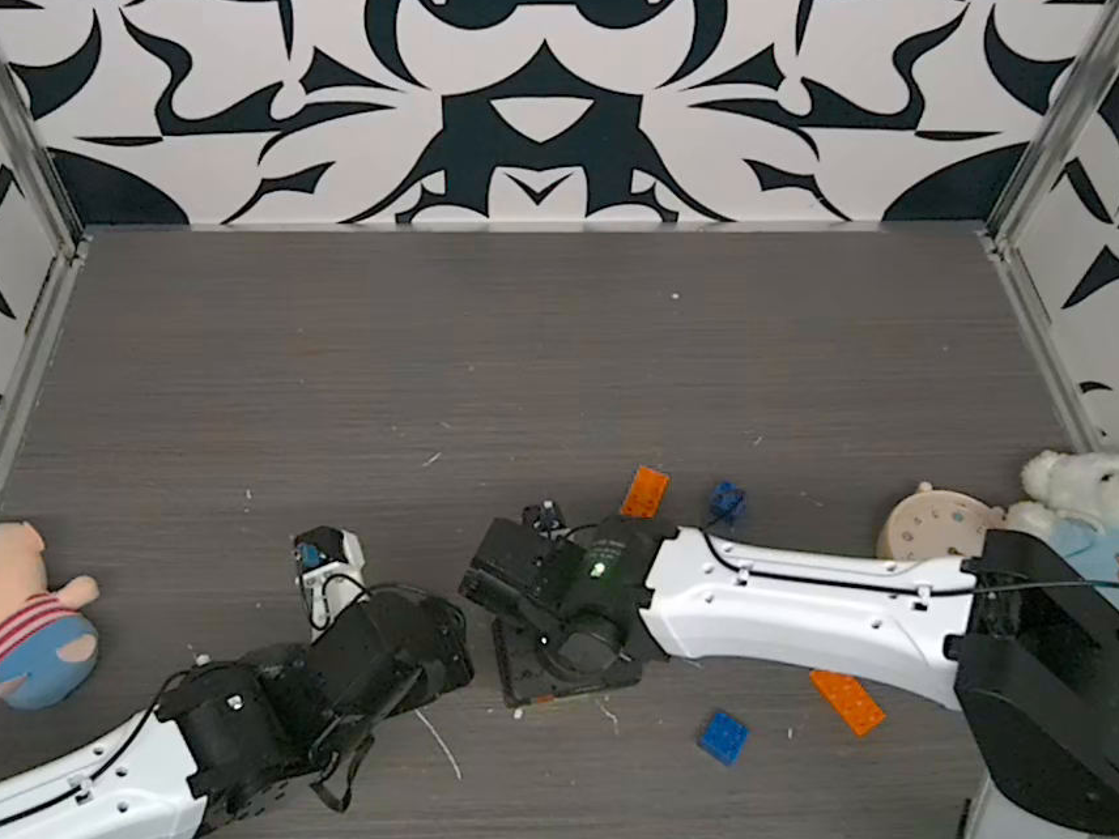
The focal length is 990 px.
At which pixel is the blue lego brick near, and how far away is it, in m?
(726, 739), 0.829 m
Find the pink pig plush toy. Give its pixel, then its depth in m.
(30, 639), 0.823 m
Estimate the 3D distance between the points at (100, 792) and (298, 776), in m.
0.112
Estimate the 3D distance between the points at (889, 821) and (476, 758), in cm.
34.2
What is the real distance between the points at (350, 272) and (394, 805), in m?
0.645
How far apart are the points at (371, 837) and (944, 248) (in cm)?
94.5
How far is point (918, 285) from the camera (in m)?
1.240
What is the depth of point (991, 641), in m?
0.502
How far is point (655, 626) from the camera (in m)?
0.572
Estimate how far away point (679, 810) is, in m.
0.815
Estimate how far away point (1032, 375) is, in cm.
113.1
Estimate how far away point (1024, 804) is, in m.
0.504
